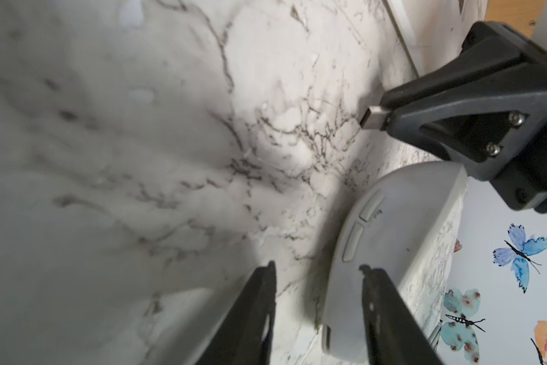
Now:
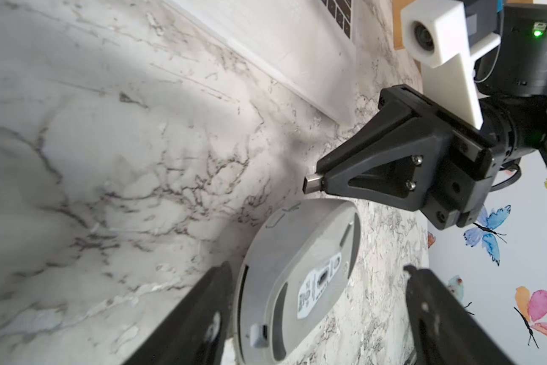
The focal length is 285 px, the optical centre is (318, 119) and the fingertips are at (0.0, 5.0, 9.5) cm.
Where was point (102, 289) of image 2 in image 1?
[241, 222]
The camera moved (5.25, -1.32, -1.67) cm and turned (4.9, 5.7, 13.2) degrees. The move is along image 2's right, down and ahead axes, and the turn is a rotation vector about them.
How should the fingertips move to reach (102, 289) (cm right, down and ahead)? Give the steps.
Same point in image 1: (241, 222)
Lens distortion: small
With the camera's turn undone = (241, 222) rotated by (-4.9, -5.7, -13.2) degrees = (237, 273)
Parallax in x = 237 − 102 = 135 px
Pixels from centre = 237 − 318 = -81 px
Depth = (focal length × move right − pixels from centre × move ahead) / parallax = (285 × 5.25 − (-81) × (-1.67)) / 135 = (1496.25 − 135.27) / 135 = 1360.98 / 135 = 10.1 cm
Right of the camera ≈ -7.7 cm
Down from the camera ≈ 5.6 cm
Offset = (right, down, depth) − fingertips = (-7.7, 5.6, 10.1) − (0.0, 5.0, 9.5) = (-7.7, 0.6, 0.6) cm
Would the fingertips close on that exact spot? no
